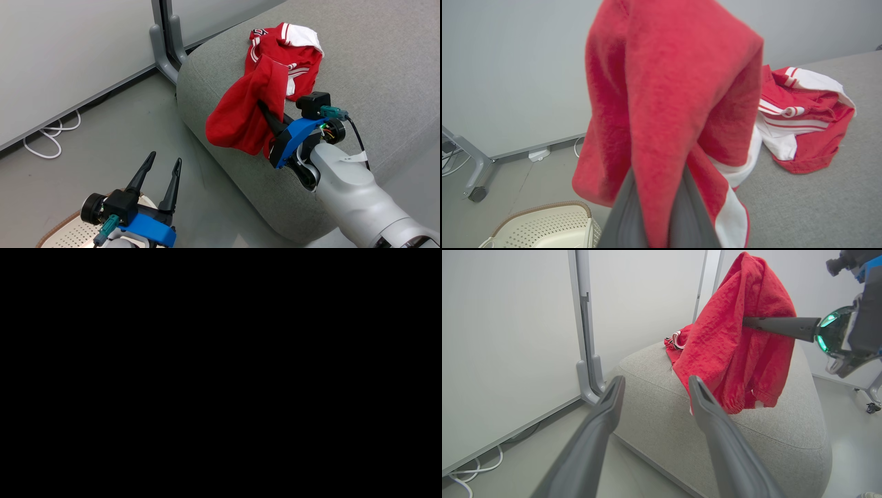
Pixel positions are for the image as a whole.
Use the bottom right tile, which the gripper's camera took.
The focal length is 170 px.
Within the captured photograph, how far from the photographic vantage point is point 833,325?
0.149m

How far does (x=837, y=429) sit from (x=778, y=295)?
3.429 ft

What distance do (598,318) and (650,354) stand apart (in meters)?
0.341

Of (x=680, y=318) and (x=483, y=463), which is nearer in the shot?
(x=483, y=463)

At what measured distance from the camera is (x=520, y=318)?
1.567 ft

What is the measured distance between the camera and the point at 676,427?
0.378m

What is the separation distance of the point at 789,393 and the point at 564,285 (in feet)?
2.384

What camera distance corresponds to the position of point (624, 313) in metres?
0.829

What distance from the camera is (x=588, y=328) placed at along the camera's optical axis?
68.6cm

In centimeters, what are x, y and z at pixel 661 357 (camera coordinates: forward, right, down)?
(50.5, -0.1, -3.2)

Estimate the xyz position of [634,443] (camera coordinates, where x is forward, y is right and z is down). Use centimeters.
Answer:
(49.2, -7.9, 22.0)

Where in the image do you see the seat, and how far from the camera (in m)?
[785, 429], 0.302 m

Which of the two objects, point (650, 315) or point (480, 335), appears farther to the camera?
point (650, 315)

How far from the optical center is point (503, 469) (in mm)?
512

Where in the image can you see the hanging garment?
(737,340)

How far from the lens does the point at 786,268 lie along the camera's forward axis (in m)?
1.017

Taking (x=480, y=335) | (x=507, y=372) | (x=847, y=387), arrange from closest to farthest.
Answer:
(x=480, y=335) < (x=507, y=372) < (x=847, y=387)

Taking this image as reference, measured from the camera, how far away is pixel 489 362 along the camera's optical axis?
0.445m

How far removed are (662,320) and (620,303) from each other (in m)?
0.400
